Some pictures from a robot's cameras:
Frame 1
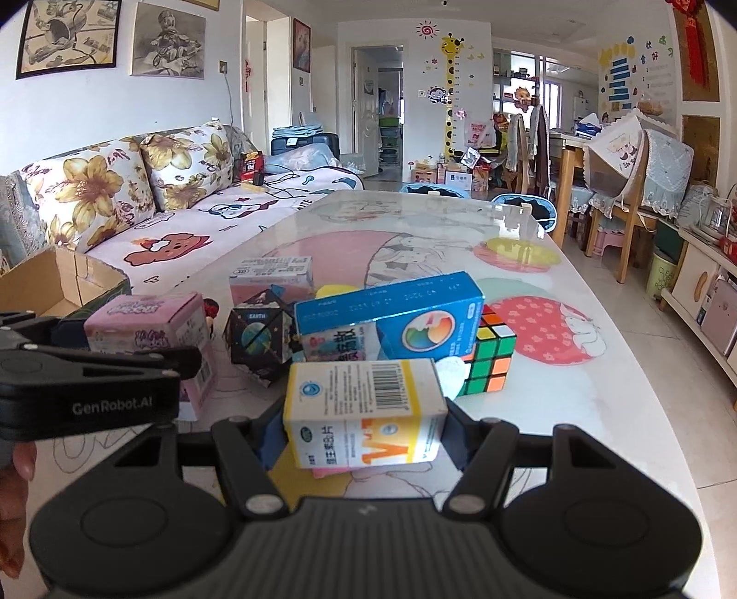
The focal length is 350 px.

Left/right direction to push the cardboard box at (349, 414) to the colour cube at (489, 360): right.
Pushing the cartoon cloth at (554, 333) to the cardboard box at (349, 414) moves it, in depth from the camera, closer
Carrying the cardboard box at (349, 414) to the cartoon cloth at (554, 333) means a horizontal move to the right in the frame.
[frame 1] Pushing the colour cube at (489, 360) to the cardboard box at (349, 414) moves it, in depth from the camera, closer
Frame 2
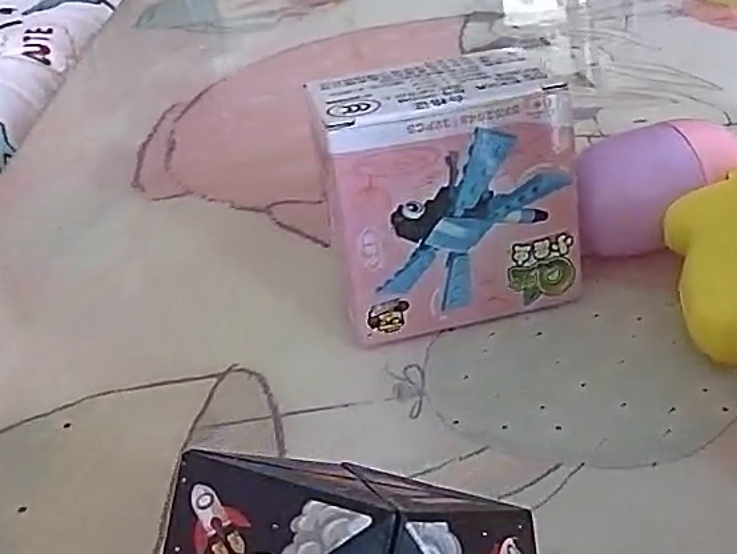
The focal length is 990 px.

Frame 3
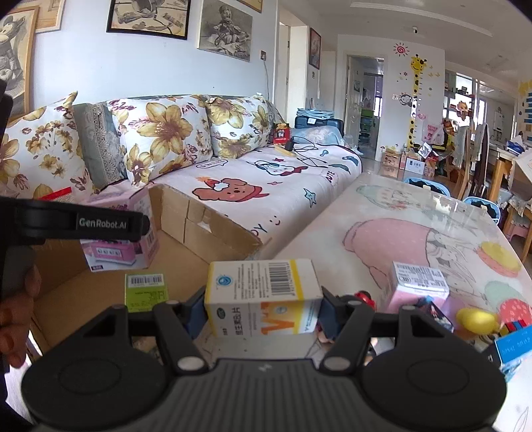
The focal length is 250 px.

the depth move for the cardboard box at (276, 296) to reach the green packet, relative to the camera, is farther
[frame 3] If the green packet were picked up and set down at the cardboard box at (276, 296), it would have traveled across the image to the right.
